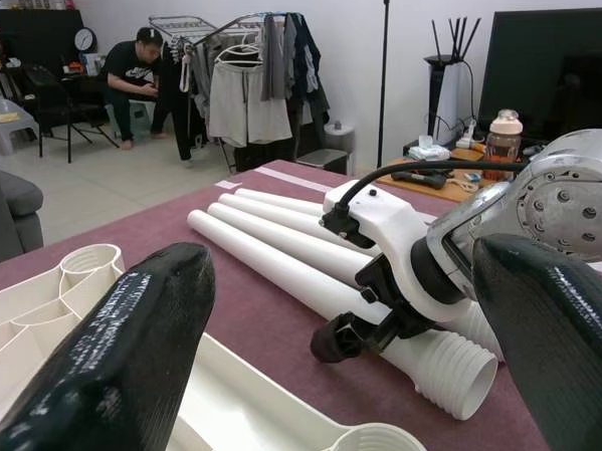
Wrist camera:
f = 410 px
> Estimate the distance from the camera to the surface at (395, 343). Give it in m.
0.306 meters
> At what distance from the camera does the surface at (160, 238) appear (m)?
0.552 meters
> Give the depth of the surface at (200, 444) relative to the camera. Give it in m.
0.256 meters
